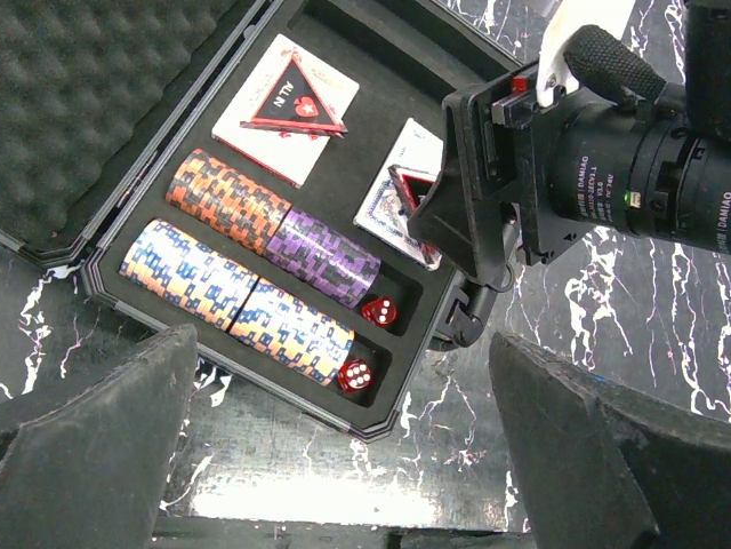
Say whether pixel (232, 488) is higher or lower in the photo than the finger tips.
In the photo, pixel (232, 488) appears lower than the finger tips.
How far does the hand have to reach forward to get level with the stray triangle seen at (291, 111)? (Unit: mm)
About 207 mm, forward only.
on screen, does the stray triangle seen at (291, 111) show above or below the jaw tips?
The stray triangle seen at (291, 111) appears above the jaw tips in the picture.
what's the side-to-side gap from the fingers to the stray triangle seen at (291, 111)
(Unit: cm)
3.5 cm left to line up with the stray triangle seen at (291, 111).
